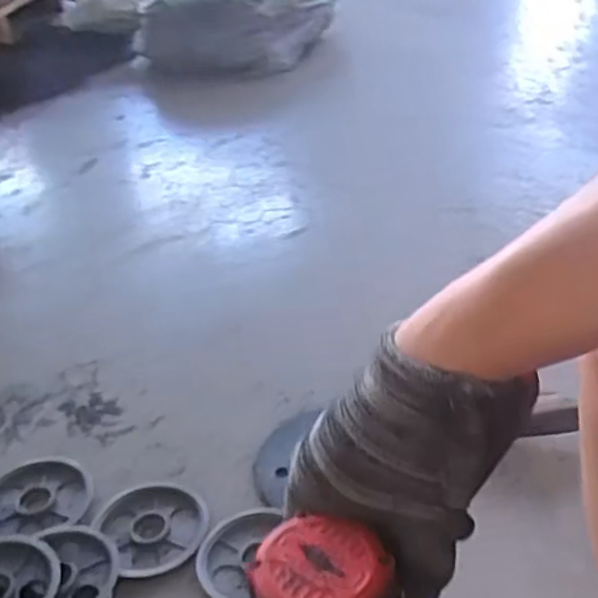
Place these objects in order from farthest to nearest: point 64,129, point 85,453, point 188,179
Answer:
point 64,129 > point 188,179 > point 85,453

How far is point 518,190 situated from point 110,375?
0.810 m

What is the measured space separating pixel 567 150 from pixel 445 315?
4.466 ft

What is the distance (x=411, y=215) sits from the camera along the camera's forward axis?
140.9 cm

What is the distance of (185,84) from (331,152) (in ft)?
1.656

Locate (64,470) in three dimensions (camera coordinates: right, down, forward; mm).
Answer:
(-274, 203, 950)

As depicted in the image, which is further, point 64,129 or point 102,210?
point 64,129

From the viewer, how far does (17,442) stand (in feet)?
3.290

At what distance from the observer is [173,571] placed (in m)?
0.812

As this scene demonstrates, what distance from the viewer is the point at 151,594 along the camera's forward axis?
2.599 feet

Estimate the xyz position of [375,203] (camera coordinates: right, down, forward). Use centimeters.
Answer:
(14.2, -17.2, 144.6)

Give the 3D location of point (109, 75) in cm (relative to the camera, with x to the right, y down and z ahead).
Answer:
(-46.8, -55.6, 210.0)

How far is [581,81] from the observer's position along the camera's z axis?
6.410 ft

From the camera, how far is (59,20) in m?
2.197

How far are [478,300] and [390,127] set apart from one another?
1415 mm

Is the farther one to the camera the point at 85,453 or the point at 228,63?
the point at 228,63

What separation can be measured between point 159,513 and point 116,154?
1023 millimetres

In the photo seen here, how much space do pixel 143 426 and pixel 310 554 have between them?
2.377ft

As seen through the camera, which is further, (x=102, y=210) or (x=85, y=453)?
(x=102, y=210)

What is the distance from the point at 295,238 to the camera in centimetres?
139.4

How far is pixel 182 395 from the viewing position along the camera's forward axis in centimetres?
106.4

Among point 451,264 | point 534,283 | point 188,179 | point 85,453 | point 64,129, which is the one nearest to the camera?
point 534,283

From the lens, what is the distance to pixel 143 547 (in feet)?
2.770
